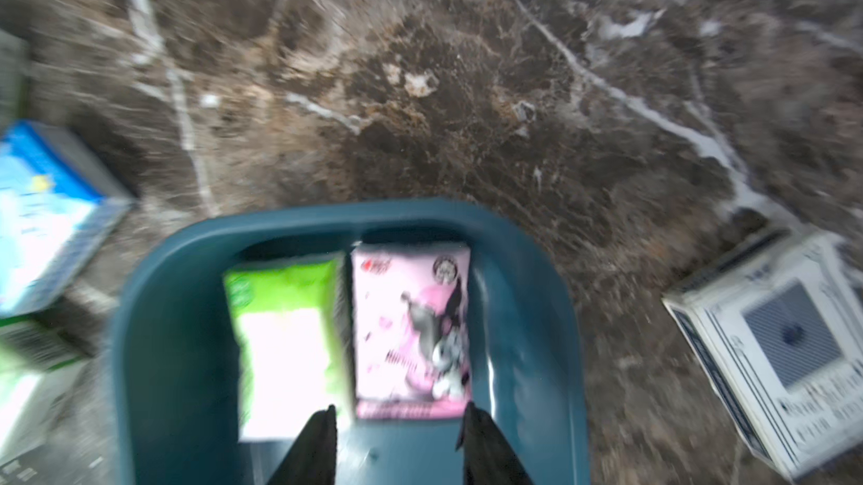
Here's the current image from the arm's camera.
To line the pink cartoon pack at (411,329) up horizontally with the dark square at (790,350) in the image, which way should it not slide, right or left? left
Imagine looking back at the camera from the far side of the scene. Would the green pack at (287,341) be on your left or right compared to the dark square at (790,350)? right
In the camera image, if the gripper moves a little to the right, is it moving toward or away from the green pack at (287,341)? away from
